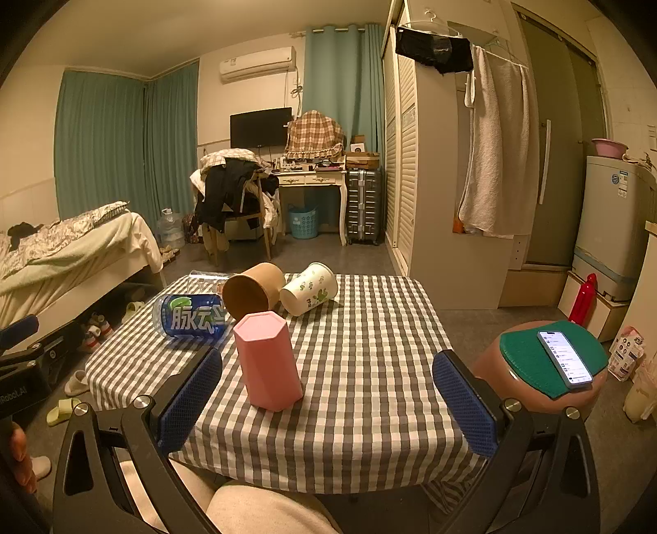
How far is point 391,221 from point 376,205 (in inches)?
10.11

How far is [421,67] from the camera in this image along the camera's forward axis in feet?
2.736

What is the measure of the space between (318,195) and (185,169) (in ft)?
6.171

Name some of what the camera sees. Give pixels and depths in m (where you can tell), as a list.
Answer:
- checked tablecloth (369, 369): 0.301 m
- phone (564, 360)
- white patterned paper cup (309, 288): 0.406 m
- brown paper cup (253, 291)
- pink hexagonal cup (267, 360): 0.223 m

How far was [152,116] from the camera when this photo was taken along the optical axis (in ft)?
7.964

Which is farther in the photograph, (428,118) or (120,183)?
(120,183)

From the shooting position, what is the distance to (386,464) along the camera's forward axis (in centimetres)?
19.9

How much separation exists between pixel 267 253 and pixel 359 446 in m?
2.163

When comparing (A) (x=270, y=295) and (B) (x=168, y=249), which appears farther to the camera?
(B) (x=168, y=249)

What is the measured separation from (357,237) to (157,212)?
2953mm

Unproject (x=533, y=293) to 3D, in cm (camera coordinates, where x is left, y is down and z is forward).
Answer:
(-132.8, 11.7, 125.0)

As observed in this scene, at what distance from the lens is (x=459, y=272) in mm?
1230

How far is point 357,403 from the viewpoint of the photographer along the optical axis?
252 mm

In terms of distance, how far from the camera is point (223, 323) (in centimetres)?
37.9

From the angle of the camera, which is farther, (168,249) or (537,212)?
(168,249)

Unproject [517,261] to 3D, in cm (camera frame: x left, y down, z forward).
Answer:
(-111.2, -8.5, 119.5)

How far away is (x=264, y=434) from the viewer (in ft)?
0.702

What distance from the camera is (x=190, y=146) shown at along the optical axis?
8.616ft
